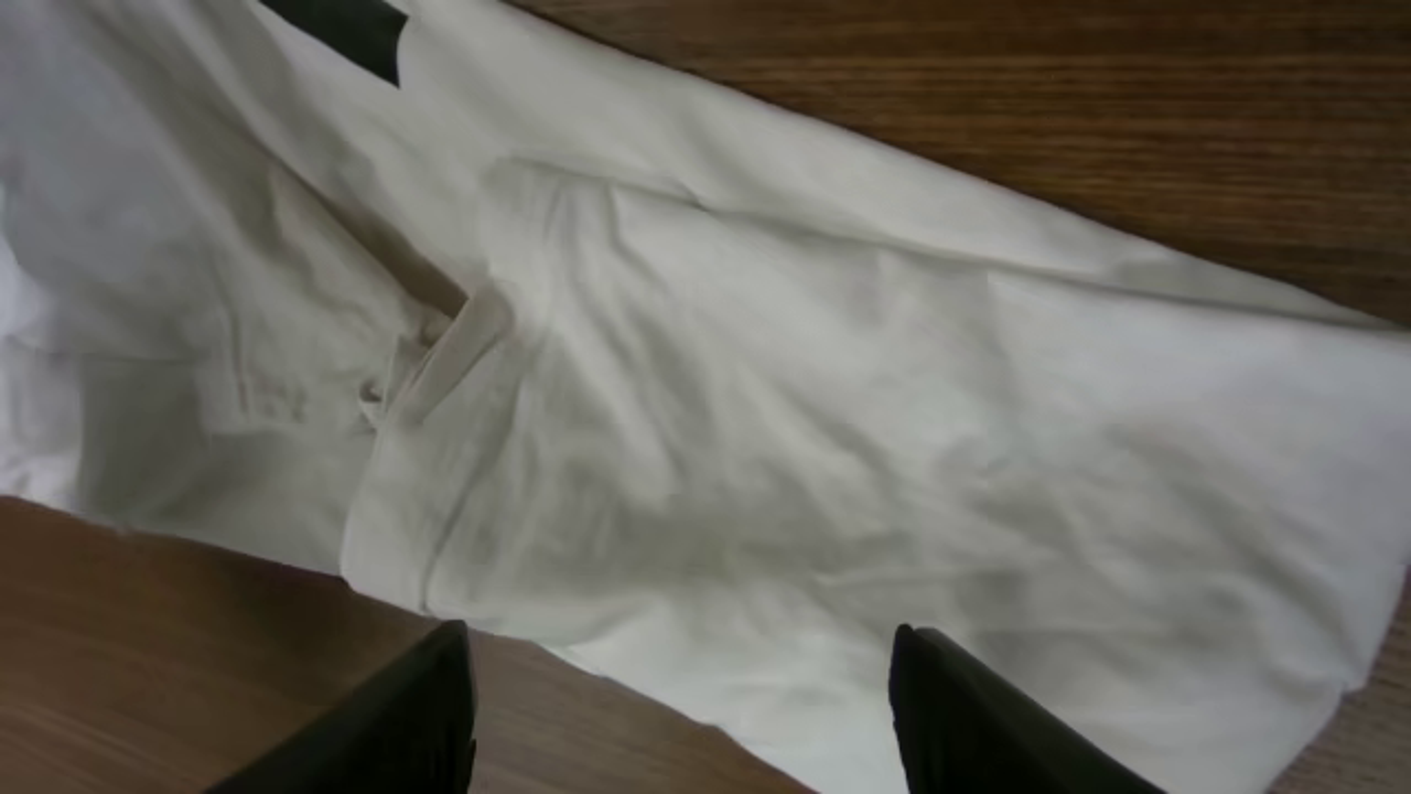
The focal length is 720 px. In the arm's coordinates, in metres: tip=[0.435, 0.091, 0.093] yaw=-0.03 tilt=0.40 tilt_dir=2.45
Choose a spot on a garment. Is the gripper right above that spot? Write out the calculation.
Garment: pixel (885, 420)
Where the gripper would land: (821, 457)
Gap right in the picture ≈ 0.017 m
Gap up in the picture ≈ 0.012 m
Picture right, in the arm's axes = (cos(yaw), sin(yaw)) = (cos(-0.03), sin(-0.03)) = (1.000, -0.030)
Picture up, in the arm's axes = (-sin(yaw), cos(yaw)) = (0.030, 1.000)
Move = gap right × picture right + gap up × picture up = 0.017 × (1.000, -0.030) + 0.012 × (0.030, 1.000) = (0.017, 0.011) m
New position = tip + move = (0.435, 0.091) + (0.017, 0.011) = (0.452, 0.102) m
Length of the move = √(0.017² + 0.011²) = 0.02025 m
Lined up (within 0.02 m)? 0.02025 ≥ 0.02, so no
